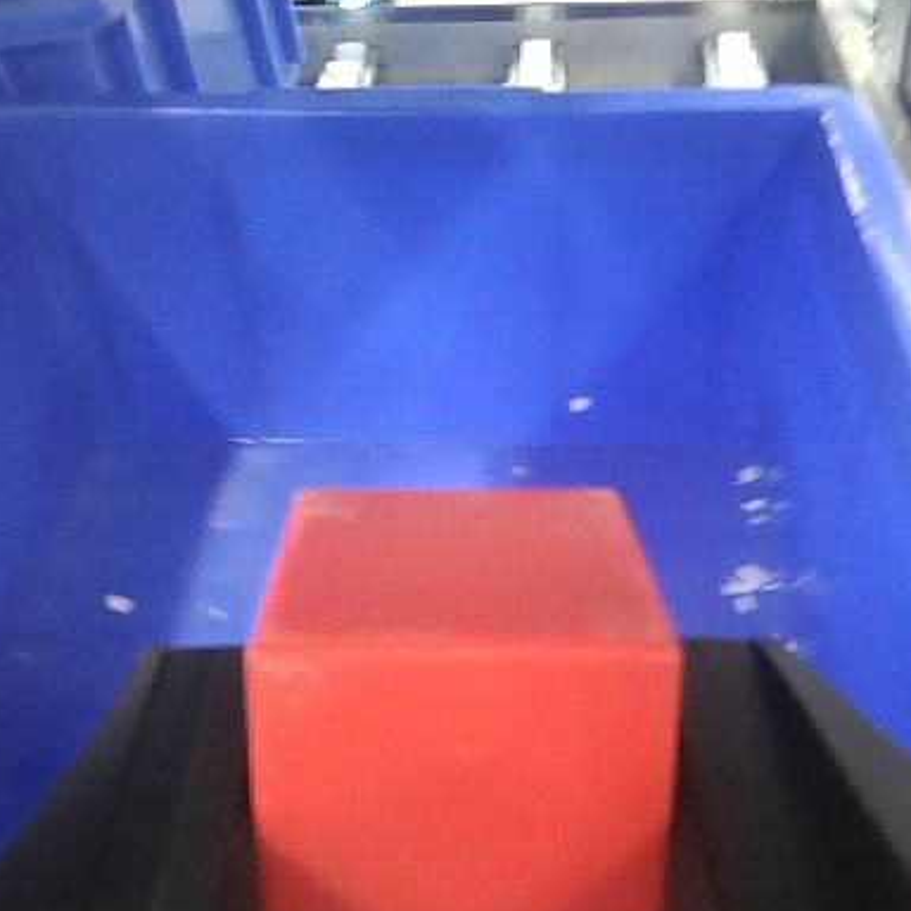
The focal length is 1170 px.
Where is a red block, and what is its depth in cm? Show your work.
Pixel: (463, 658)
Opposite edges: (250, 742), (677, 742)
Apparent span = 677 - 250 = 427 px
True span ≈ 3.6 cm
Distance = focal length × true span / apparent span = 1170 × 3.6 / 427 = 9.9 cm
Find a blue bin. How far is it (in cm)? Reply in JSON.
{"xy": [10, 437], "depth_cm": 46.7}
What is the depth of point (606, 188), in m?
0.453
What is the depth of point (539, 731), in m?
0.097
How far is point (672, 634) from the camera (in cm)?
10.0
